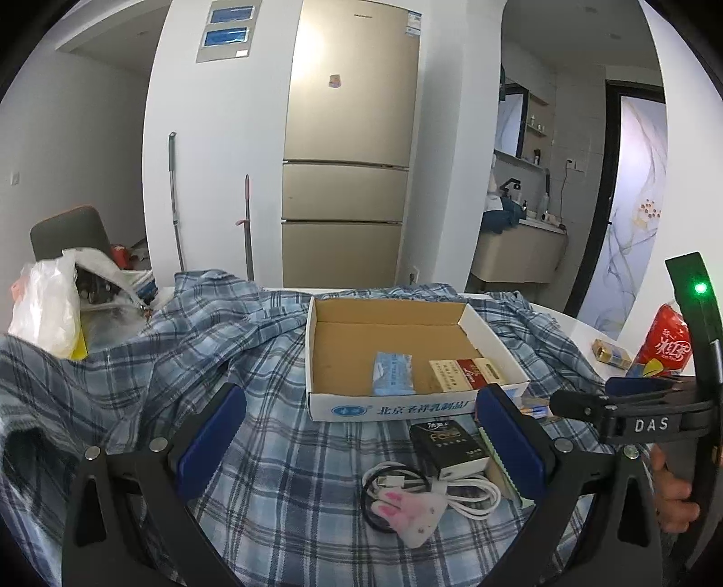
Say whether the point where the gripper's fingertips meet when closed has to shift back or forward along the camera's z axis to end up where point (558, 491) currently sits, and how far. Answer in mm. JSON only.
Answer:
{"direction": "back", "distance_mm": 87}

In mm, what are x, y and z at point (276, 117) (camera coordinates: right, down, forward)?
(-466, -1029, 1223)

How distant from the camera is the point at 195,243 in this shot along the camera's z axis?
4.777 feet

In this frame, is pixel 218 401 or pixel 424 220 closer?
pixel 218 401

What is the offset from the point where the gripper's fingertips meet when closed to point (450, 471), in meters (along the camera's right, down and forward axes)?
(0.068, 0.094, 0.047)

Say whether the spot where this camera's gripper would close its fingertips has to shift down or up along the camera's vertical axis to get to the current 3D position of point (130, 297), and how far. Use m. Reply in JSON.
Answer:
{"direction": "up", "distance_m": 0.045}

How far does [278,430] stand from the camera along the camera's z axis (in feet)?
0.746

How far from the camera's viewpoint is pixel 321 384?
29.0cm

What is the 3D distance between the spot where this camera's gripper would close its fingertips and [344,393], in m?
0.165

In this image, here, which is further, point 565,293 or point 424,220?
point 565,293

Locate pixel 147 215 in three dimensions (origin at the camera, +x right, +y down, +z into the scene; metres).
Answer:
(-1.322, -0.553, 1.273)

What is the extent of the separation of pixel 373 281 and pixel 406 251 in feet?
1.860

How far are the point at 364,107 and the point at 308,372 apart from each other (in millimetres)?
1074

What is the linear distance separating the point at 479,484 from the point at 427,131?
1677mm

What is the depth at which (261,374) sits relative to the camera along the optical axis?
0.297 metres

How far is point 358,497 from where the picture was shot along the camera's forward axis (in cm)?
18.2

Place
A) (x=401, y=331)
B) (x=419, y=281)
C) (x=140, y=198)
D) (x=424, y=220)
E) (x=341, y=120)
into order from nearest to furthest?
(x=401, y=331)
(x=341, y=120)
(x=424, y=220)
(x=419, y=281)
(x=140, y=198)

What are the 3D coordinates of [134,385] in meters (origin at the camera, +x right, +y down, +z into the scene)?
(-0.235, 0.084, 0.208)

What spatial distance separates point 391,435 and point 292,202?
101.3 centimetres

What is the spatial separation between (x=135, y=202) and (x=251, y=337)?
12.053 feet

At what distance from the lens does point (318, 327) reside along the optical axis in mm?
386

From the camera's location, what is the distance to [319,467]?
0.204 meters

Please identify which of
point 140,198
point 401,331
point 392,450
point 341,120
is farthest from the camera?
point 140,198

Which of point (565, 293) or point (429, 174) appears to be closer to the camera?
point (429, 174)

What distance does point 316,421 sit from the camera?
9.53 inches

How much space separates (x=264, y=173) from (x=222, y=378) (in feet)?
4.688

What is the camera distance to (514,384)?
0.849 ft
